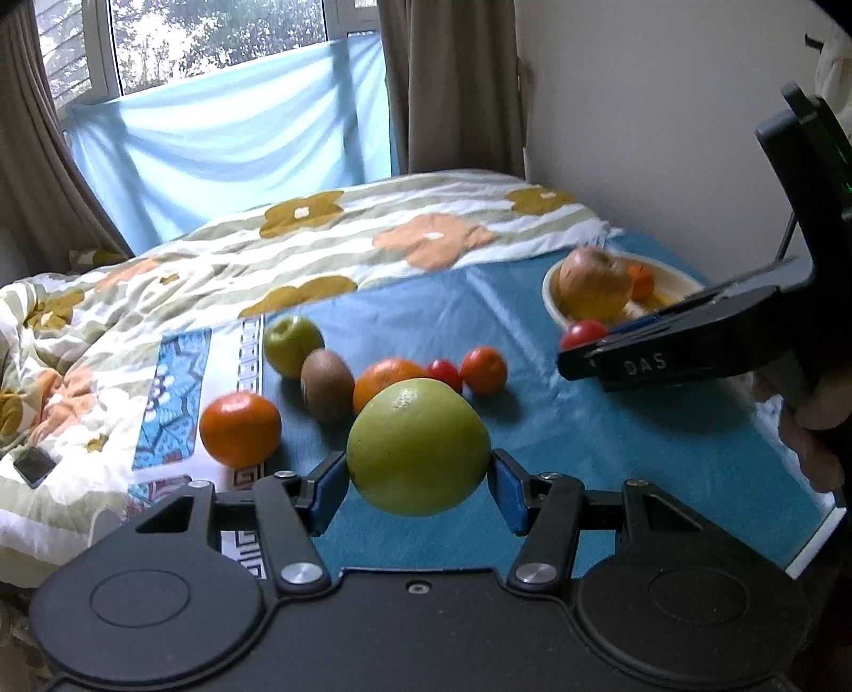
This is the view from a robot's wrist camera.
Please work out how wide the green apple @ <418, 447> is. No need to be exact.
around 49 mm
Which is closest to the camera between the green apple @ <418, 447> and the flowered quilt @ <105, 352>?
the green apple
